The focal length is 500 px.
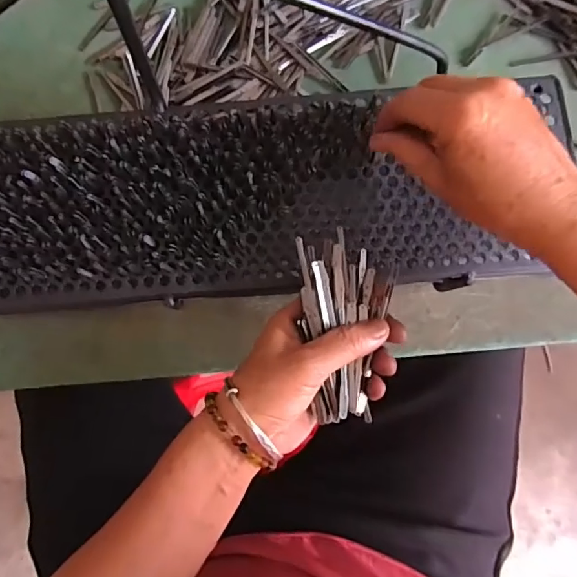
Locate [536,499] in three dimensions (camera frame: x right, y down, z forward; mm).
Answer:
(478, 411, 1047)

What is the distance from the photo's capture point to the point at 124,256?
1.148 ft

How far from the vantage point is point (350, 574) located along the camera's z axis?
366 millimetres

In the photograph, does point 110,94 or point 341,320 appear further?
point 110,94

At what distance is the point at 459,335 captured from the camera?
427mm

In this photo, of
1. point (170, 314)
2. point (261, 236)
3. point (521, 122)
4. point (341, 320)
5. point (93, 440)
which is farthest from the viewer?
point (93, 440)

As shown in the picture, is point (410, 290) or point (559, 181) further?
point (410, 290)

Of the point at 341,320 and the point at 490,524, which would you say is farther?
the point at 490,524

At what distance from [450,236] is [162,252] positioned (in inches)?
8.14

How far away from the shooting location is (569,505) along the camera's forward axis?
41.68 inches

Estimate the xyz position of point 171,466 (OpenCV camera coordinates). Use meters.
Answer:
(-0.071, 0.107, 0.298)

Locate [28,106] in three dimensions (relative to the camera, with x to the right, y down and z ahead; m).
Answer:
(-0.234, -0.164, 0.420)

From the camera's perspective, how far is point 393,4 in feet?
1.464

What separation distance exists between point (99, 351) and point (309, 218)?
8.46 inches

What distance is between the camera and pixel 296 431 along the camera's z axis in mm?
324

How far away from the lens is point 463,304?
16.99 inches

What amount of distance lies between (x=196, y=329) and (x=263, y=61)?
24.5 centimetres

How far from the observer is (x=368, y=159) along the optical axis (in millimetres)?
373

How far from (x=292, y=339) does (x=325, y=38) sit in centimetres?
28.4

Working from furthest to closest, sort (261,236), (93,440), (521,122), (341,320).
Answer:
(93,440), (261,236), (341,320), (521,122)

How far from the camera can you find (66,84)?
1.408 feet

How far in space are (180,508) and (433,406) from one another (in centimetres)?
26.5

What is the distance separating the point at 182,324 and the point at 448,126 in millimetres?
257
